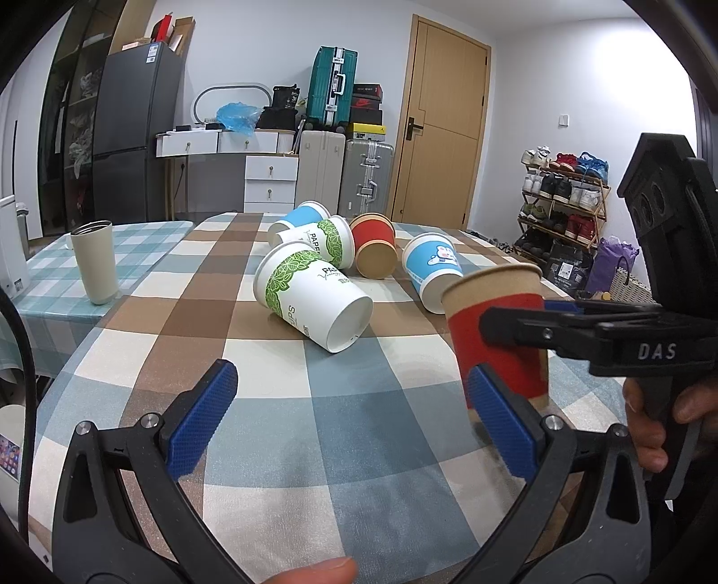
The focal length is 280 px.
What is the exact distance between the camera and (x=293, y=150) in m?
1.77

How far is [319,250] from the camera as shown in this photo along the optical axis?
355 millimetres

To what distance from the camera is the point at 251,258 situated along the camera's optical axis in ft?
1.36

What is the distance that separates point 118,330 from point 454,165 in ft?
10.48

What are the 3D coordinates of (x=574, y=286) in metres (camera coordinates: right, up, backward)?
(1.514, -0.010, -1.441)

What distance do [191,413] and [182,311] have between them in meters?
0.23

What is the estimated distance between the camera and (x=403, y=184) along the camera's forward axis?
2676mm

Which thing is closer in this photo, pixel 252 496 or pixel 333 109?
pixel 252 496

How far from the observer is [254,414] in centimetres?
16.9

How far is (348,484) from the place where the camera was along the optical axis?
0.429 feet

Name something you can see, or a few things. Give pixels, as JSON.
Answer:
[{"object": "beige tumbler", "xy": [95, 261]}]

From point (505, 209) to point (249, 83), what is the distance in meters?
2.77

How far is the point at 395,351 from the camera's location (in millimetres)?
251

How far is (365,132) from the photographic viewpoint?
6.214 ft

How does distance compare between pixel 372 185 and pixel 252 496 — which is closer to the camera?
pixel 252 496

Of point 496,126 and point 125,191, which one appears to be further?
point 496,126

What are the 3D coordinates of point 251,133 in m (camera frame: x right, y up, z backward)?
(-0.700, 1.045, -1.603)

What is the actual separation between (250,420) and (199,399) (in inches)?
3.54
